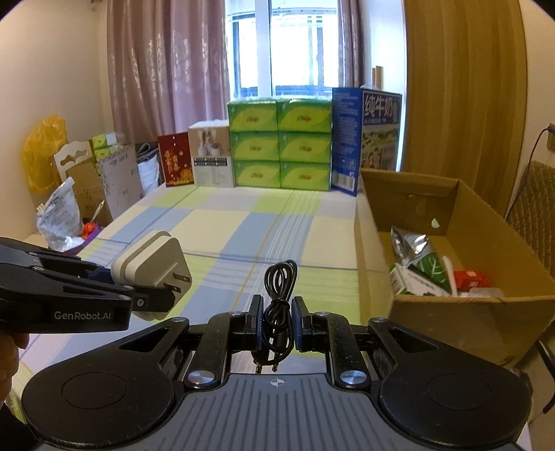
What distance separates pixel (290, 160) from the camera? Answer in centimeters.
64.8
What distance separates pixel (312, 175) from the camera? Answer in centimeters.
65.8
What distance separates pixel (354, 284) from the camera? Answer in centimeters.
37.7
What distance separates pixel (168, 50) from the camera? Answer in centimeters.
126.4
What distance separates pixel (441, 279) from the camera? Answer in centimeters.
30.1
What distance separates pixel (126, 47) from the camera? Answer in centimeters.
126.4
